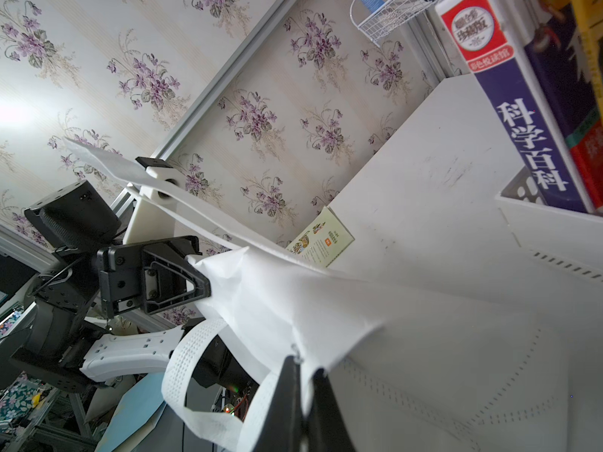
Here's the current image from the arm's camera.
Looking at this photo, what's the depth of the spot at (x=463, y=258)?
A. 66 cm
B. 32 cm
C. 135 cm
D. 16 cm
B
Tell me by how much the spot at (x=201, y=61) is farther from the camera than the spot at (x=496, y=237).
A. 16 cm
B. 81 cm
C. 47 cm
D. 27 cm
D
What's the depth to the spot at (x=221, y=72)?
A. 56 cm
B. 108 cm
A
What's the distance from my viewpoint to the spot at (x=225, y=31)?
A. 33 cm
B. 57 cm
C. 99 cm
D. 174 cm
B
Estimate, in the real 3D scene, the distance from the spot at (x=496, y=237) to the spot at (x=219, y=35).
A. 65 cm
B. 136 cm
A
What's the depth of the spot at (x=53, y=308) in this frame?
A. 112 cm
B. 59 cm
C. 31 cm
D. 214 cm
C
